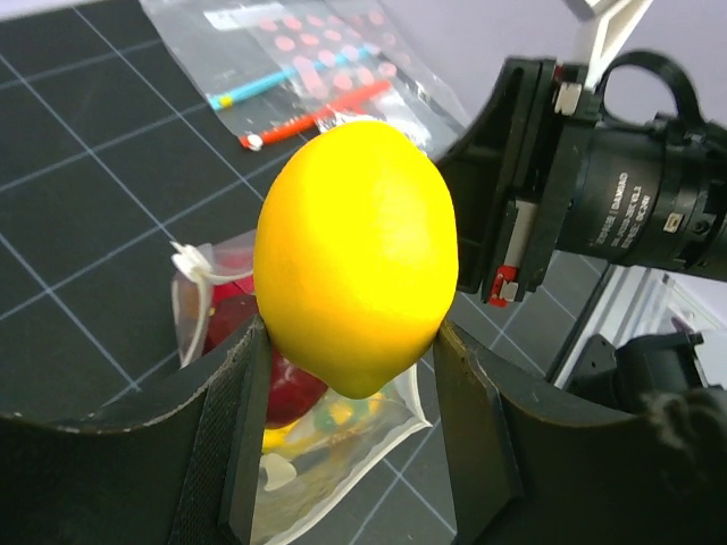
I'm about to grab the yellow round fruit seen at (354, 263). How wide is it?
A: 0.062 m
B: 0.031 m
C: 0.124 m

A

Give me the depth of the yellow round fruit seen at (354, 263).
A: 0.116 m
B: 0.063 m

A

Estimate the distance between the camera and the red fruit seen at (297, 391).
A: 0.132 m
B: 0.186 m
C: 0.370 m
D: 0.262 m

D

